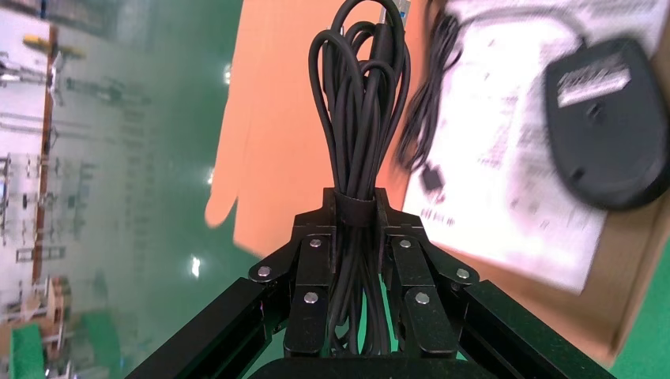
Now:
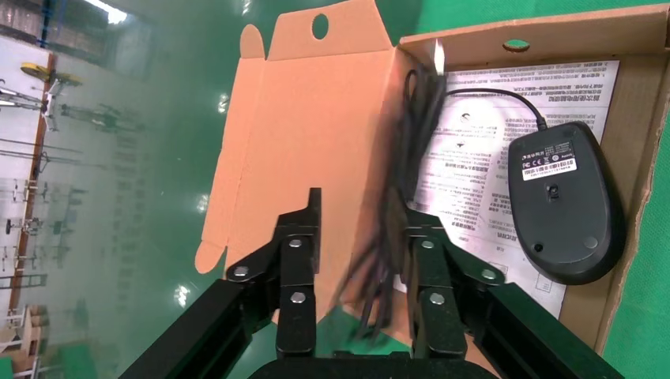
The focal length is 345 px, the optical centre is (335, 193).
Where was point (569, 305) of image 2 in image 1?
[607, 240]
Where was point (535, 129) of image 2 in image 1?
[575, 48]
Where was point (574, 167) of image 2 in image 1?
[620, 87]
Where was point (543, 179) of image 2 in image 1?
[583, 103]
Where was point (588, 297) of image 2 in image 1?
[630, 228]
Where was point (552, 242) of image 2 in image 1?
[595, 167]
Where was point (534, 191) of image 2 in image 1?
[573, 115]
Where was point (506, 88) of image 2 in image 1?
[543, 4]
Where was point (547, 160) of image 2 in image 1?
[588, 82]
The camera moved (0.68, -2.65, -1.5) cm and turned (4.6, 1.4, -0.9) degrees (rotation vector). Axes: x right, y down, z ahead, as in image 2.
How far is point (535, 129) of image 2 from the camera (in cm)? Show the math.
Match in image 1: (575, 48)
Lens distortion: small
Corrected for the turn = (575, 48) rotated by (-4.6, -1.4, 0.9) degrees = (558, 85)
Parallax in y = 85 - 129 = -44 px
Pixels from centre = 85 - 193 = -108 px
Depth = (focal length * move down - pixels from centre * move ahead) / parallax = (345 * (-2.65) - (-108) * (-1.5)) / (-44) = (-914.25 - 162) / (-44) = -1076.25 / (-44) = 24.5 cm
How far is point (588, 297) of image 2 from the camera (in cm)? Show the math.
Match in image 1: (630, 228)
Lens distortion: small
Corrected for the turn = (630, 228) rotated by (-4.6, -1.4, 0.9) degrees = (618, 260)
Parallax in y = 260 - 297 = -37 px
Pixels from centre = 260 - 193 = 67 px
Depth = (focal length * move down - pixels from centre * move ahead) / parallax = (345 * (-2.65) - 67 * (-1.5)) / (-37) = (-914.25 - (-100.5)) / (-37) = -813.75 / (-37) = 22.0 cm
